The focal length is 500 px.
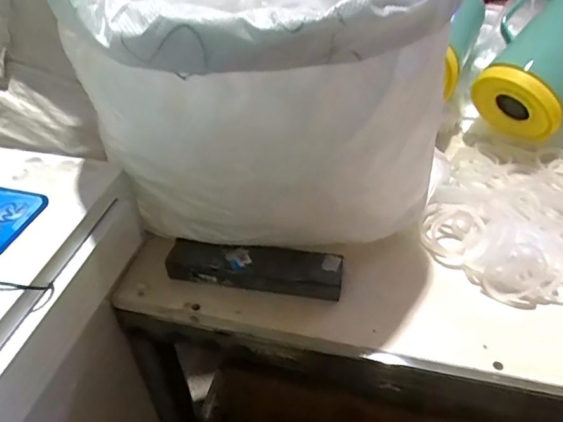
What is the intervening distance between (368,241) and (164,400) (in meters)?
0.373

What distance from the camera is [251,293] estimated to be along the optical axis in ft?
1.844

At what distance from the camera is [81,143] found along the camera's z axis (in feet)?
2.759

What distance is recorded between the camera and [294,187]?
1.495 feet

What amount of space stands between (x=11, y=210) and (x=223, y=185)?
0.729ft

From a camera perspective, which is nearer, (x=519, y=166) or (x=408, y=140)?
(x=408, y=140)

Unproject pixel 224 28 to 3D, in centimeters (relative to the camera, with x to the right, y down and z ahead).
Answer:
(-3.8, -12.0, 33.1)

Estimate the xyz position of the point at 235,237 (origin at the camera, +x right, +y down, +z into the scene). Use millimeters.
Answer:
(-50, 29, 543)

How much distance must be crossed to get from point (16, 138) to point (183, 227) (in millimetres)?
446

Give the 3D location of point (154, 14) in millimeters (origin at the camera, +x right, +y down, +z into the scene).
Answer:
(-88, -135, 346)

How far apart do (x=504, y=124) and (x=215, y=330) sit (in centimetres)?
68.0

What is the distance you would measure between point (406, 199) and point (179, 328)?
1.004 ft

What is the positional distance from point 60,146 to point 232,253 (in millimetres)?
442

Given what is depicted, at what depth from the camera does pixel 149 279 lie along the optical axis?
58.6 centimetres

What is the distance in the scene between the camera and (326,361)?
0.547 metres

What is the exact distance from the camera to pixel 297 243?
0.562 meters

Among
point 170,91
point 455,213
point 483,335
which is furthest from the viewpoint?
point 455,213

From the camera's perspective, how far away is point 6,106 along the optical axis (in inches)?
32.46

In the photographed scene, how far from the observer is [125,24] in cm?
35.5

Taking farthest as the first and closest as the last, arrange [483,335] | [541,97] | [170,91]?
[541,97] > [483,335] > [170,91]

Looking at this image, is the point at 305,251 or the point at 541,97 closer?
the point at 305,251

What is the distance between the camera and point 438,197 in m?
0.648

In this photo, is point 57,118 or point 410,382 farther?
point 57,118
